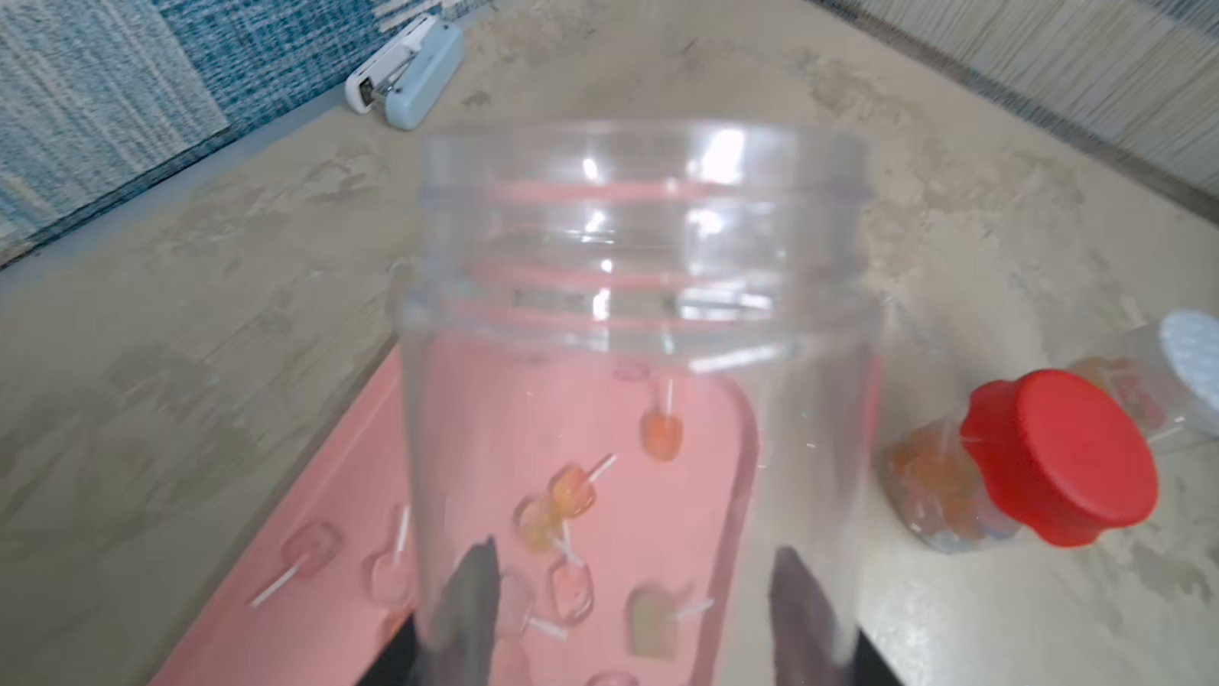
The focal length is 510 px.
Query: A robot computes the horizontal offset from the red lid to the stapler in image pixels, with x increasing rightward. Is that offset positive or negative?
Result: Negative
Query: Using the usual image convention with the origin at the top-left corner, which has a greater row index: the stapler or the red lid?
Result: The red lid
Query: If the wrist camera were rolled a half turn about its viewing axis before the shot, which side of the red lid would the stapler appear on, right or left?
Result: Right
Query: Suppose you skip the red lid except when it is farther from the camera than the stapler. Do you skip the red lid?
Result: Yes
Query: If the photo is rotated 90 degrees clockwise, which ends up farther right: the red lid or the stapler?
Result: The stapler
